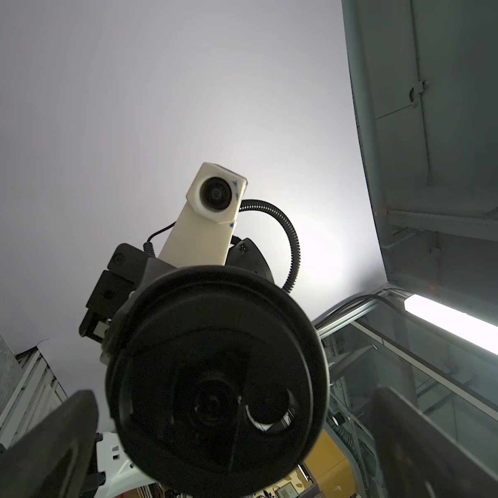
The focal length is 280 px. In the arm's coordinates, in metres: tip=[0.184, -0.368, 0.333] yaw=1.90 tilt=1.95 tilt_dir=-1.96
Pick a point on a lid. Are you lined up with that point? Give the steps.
Lid: at (216, 389)
Where the gripper would land if lowered straight down: (224, 407)
Offset right in the picture ≈ -0.006 m
Offset up in the picture ≈ 0.002 m
Picture right, in the arm's axes = (cos(yaw), sin(yaw)) = (cos(1.90), sin(1.90)) = (-0.323, 0.946)
Picture up, in the arm's axes = (-sin(yaw), cos(yaw)) = (-0.946, -0.323)
Move = offset right × picture right + offset up × picture up = -0.006 × (-0.323, 0.946) + 0.002 × (-0.946, -0.323) = (0.000, -0.006) m
Goal = tip + move = (0.184, -0.368) + (0.000, -0.006) = (0.184, -0.374) m
Distance to move = √(0.000² + (-0.006)²) = 0.006 m
Lined up (within 0.02 m)? 0.006 < 0.02, so yes
